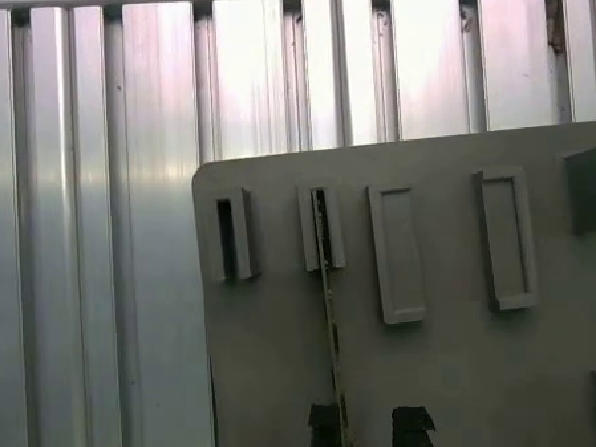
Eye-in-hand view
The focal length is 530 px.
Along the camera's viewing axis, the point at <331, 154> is 8.8 in out.
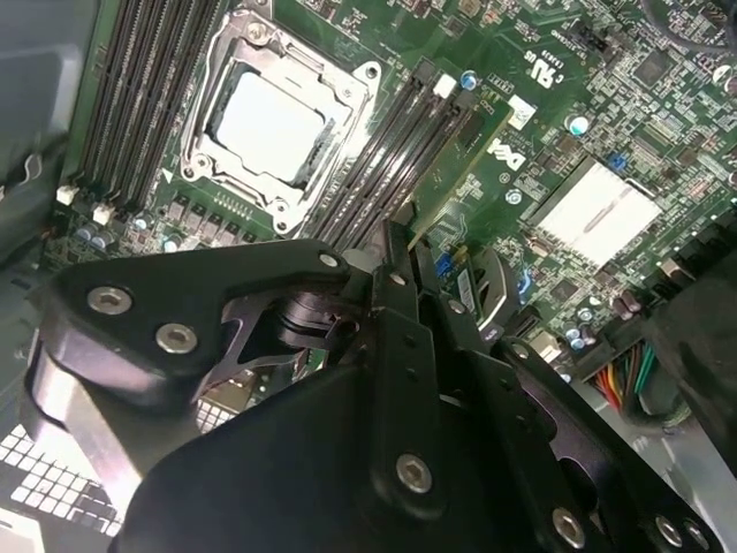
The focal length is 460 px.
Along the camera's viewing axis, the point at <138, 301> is 3.0 in out.
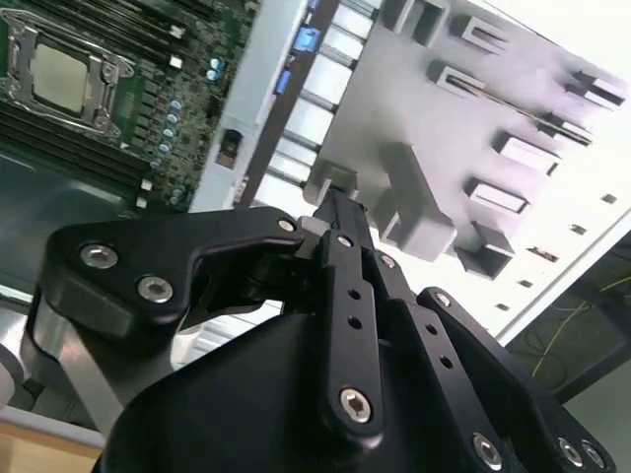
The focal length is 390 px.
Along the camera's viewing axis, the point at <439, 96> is 12.9 in out.
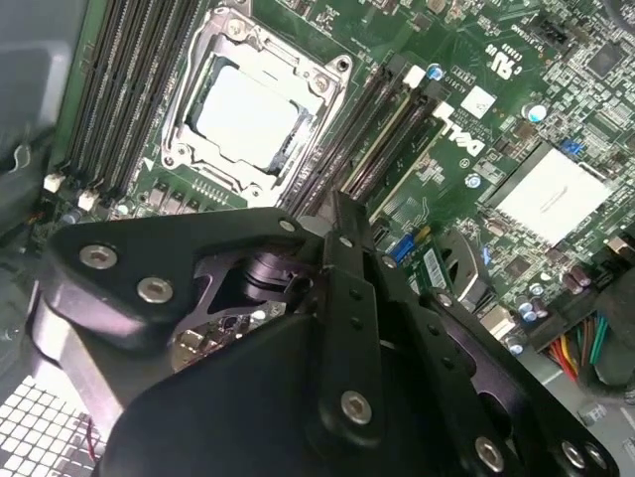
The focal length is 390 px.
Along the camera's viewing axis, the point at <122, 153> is 8.8 in out.
